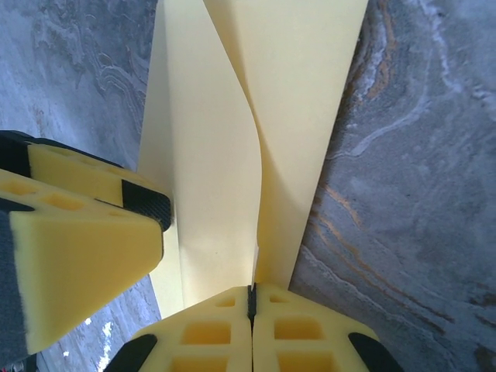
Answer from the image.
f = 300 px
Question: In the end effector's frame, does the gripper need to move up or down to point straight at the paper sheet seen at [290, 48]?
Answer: Move up.

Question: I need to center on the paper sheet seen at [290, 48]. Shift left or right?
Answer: Should be right.

